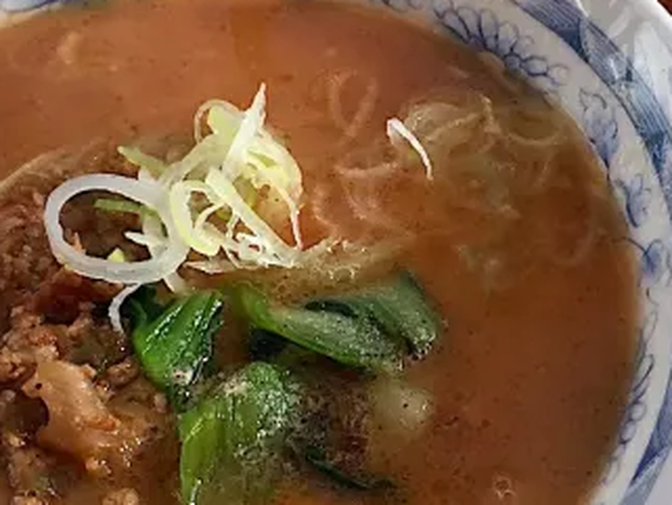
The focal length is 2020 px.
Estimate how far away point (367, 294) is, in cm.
33.6
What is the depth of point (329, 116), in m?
0.361
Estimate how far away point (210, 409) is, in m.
0.319
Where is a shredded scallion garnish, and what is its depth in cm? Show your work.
Pixel: (195, 204)
Edge pixels: (57, 256), (298, 166)
Apparent size = sqrt((298 - 57)^2 + (256 - 166)^2) = 257 px
Physical size ≈ 4.3 cm
Distance = focal length * physical size / apparent size = 2020 * 4.3 / 257 = 33.8 cm
